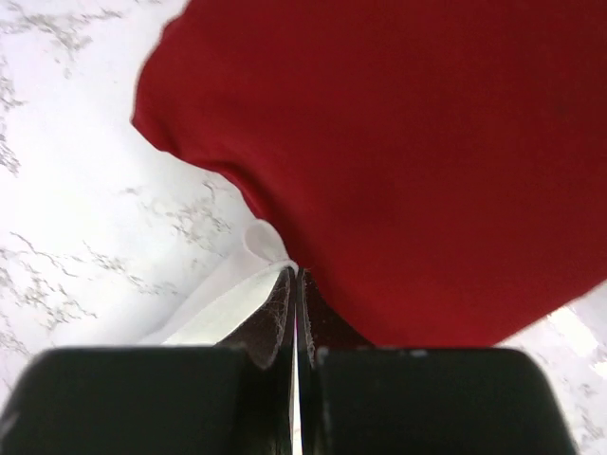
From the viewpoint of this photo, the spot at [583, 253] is 14.9 centimeters away.
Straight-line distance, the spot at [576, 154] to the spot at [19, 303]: 38.1 centimeters.
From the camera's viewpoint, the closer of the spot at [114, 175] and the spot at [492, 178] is the spot at [492, 178].
